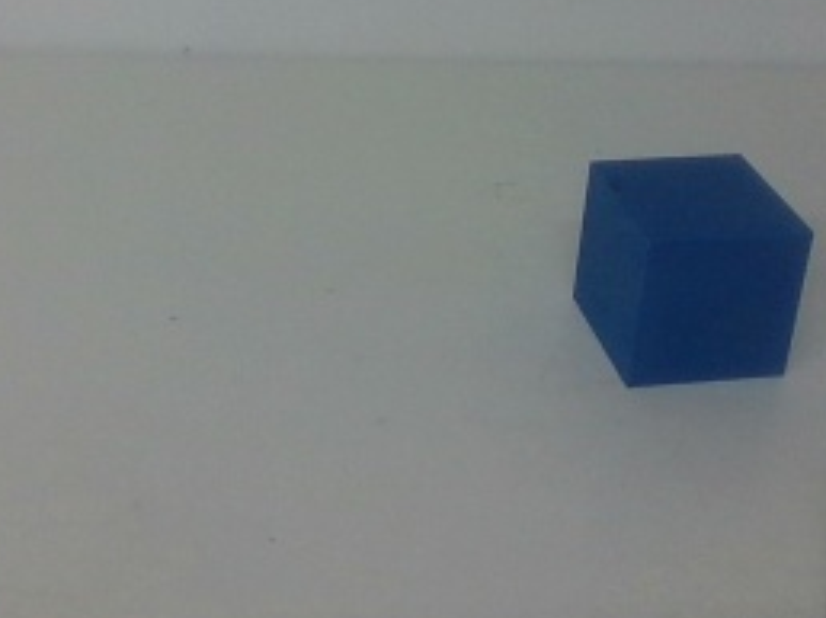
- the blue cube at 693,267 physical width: 7.5 centimeters
